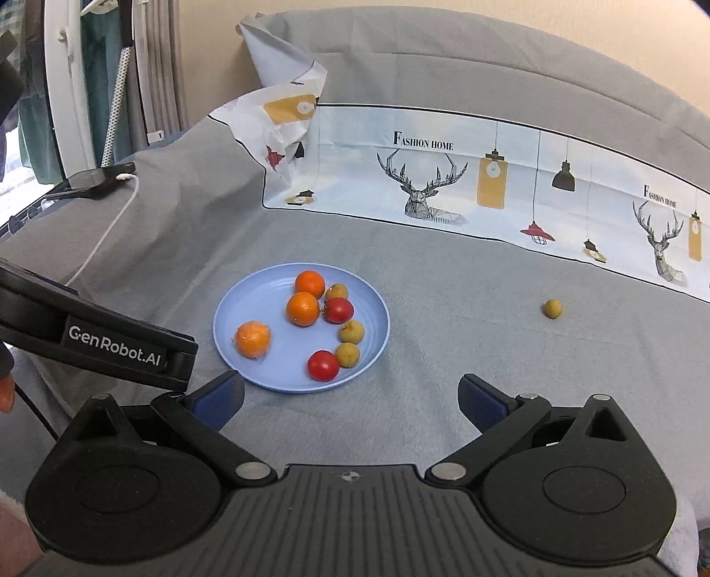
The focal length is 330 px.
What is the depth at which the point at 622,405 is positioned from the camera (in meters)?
0.292

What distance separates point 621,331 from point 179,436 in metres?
0.555

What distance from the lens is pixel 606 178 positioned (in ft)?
1.766

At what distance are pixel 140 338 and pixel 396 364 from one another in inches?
11.13

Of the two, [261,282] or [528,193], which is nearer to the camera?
[261,282]

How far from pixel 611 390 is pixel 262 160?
0.665 metres

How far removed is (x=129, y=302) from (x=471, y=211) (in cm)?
60.6

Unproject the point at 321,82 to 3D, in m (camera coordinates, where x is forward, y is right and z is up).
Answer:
(0.571, -0.067, 0.438)

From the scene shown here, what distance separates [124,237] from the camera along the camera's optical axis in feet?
0.978

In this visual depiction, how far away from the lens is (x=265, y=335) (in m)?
0.336

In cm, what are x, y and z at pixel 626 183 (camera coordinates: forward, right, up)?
(52.5, 61.3, 25.6)

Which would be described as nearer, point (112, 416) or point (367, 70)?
point (112, 416)

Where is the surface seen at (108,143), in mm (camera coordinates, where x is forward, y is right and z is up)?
(568, -590, 371)

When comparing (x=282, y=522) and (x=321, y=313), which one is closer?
(x=282, y=522)

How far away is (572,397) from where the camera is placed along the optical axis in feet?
1.022

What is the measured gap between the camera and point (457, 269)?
0.484 meters

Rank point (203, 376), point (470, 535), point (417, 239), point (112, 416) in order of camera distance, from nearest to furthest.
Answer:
point (470, 535) → point (112, 416) → point (203, 376) → point (417, 239)

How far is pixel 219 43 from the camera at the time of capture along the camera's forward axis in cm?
72.4

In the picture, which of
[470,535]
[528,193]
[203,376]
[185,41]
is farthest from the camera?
[185,41]

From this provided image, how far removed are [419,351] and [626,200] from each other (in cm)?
63.6

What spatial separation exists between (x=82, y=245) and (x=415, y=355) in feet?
1.256

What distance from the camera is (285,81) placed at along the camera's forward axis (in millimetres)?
585

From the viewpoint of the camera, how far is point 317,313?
373 millimetres
